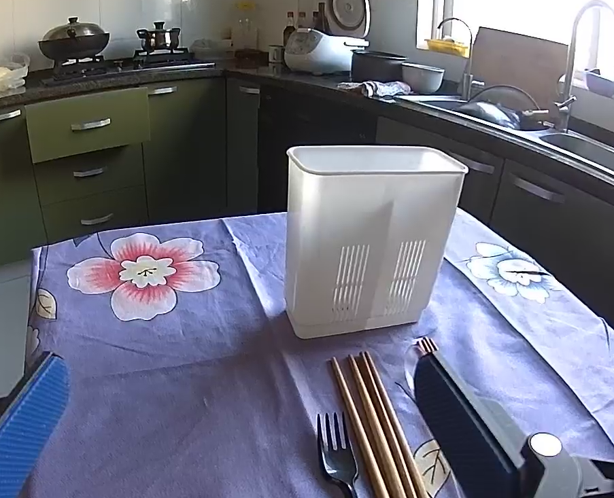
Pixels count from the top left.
Roughly how far is the white caddy at column 371, row 237 from the purple cloth at column 177, row 475 in the actual scene?
a: 4.8 inches b: 16.3 inches c: 8.8 inches
c
camera to the purple cloth at column 177, row 475 distance pls
a: 18.8 inches b: 9.3 inches
b
I need to know which is nearer the camera, pixel column 171, row 441 or the white caddy at column 371, row 237.
a: the white caddy at column 371, row 237 b: pixel column 171, row 441
b
